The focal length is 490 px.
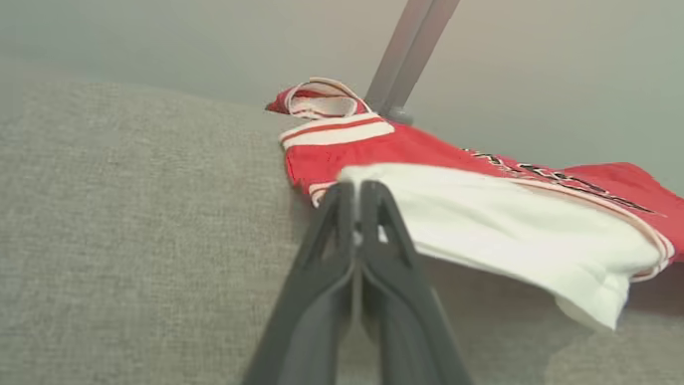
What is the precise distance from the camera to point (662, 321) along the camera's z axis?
27.1 centimetres

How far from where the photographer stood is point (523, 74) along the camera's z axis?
2.258 ft

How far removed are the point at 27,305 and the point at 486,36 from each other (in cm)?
61.7

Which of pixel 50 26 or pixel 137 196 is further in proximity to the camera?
pixel 50 26

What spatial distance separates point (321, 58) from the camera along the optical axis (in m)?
0.596

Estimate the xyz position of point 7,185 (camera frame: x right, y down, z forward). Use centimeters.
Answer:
(-12.7, -0.3, 18.2)

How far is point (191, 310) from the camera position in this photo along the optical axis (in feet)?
0.554

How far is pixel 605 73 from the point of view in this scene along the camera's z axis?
713 millimetres

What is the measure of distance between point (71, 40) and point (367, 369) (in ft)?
1.693

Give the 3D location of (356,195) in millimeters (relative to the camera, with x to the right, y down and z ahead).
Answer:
(3, 1, 99)

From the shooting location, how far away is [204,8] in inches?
20.79

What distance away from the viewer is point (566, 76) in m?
0.705

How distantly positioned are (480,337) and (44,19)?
0.535 m

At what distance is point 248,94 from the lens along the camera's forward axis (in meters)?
0.607

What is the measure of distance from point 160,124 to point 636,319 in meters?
0.275

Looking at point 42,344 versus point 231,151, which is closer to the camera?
point 42,344

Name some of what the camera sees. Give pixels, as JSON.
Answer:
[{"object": "white sleeve", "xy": [521, 236]}]
